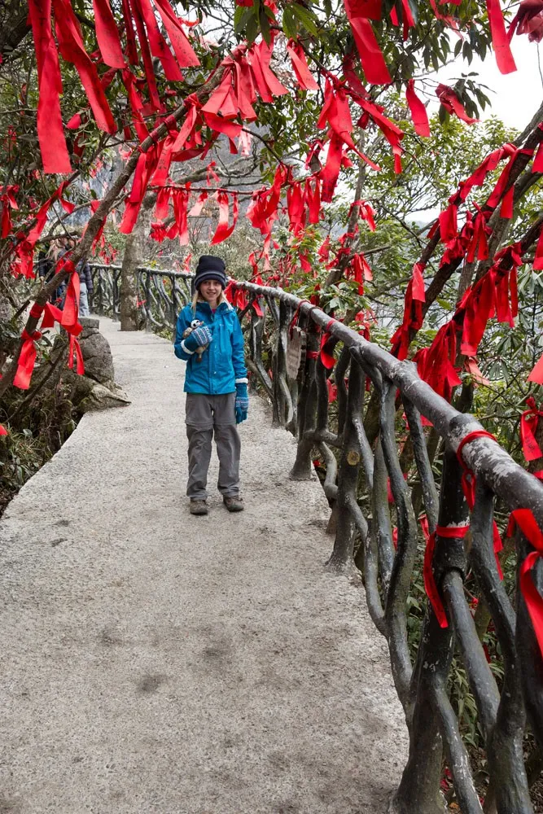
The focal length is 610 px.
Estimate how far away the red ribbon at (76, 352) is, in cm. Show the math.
Edges: (76, 337), (76, 373)
Actual size ≈ 17.2 cm
Apparent size = 373 − 337 = 36 px
Distance from the camera = focal length × actual size / apparent size = 610 × 17.2 / 36 = 291.4 cm
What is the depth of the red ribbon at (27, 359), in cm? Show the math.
Edges: (34, 331), (21, 389)
Actual size ≈ 22.0 cm
Apparent size = √((34 − 21)² + (389 − 331)²) = 59 px
Distance from the camera = focal length × actual size / apparent size = 610 × 22.0 / 59 = 227.5 cm
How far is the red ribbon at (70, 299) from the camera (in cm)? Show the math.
Edges: (73, 270), (73, 335)
Actual size ≈ 22.1 cm
Apparent size = 335 − 270 = 65 px
Distance from the camera = focal length × actual size / apparent size = 610 × 22.1 / 65 = 207.4 cm
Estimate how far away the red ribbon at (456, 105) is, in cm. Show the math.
Edges: (438, 84), (470, 124)
Actual size ≈ 24.9 cm
Apparent size = √((470 − 438)² + (124 − 84)²) = 51 px
Distance from the camera = focal length × actual size / apparent size = 610 × 24.9 / 51 = 297.8 cm
